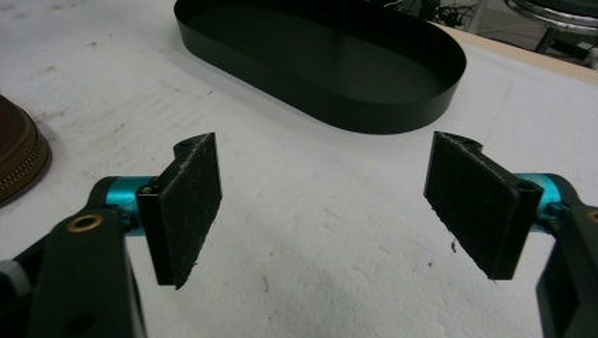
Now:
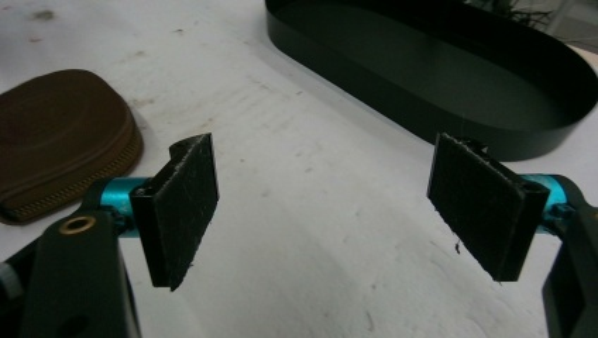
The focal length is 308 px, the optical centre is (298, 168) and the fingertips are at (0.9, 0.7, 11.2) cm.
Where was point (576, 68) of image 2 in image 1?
[452, 48]
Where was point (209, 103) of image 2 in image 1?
[121, 110]
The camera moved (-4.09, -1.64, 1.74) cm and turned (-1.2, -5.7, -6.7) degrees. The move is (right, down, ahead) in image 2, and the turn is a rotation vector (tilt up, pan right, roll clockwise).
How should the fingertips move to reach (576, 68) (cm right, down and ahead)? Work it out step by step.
Match in image 1: (452, 48)
Lens distortion: small
Without the rotation = (452, 48) rotated by (1.2, 5.7, 6.7) degrees = (509, 55)
Parallax in x = 509 − 576 = -67 px
Pixels from centre = 509 − 298 = 211 px
Depth = (focal length × move right − pixels from centre × move ahead) ÷ parallax = (308 × (-4.09) − 211 × 1.74) ÷ (-67) = (-1259.72 − 367.14) ÷ (-67) = -1626.86 ÷ (-67) = 24.3 cm
Right of the camera ≈ 22.1 cm
Down from the camera ≈ -8.0 cm
From the fingertips = (right, down, depth) − fingertips = (22.1, -8.0, 24.3) − (0.9, 0.7, 11.2) = (21.2, -8.7, 13.1) cm
Between the fingers? no
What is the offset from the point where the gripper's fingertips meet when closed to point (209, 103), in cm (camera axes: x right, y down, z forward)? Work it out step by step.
Match in image 1: (121, 110)
Lens distortion: small
Without the rotation = (121, 110) rotated by (1.2, 5.7, 6.7) degrees = (167, 89)
Parallax in x = 167 − 209 = -42 px
Pixels from centre = 167 − 298 = -131 px
Depth = (focal length × move right − pixels from centre × move ahead) ÷ parallax = (308 × (-4.09) − (-131) × 1.74) ÷ (-42) = (-1259.72 − (-227.94)) ÷ (-42) = -1031.78 ÷ (-42) = 24.6 cm
Right of the camera = (x − centre x) × depth ÷ focal length = (209 − 298) × 24.6 ÷ 308 = -7.1 cm
Down from the camera = (y − centre y) × depth ÷ focal length = (103 − 168) × 24.6 ÷ 308 = -5.2 cm
From the fingertips = (right, down, depth) − fingertips = (-7.1, -5.2, 24.6) − (0.9, 0.7, 11.2) = (-8.0, -5.9, 13.4) cm
Between the fingers? no
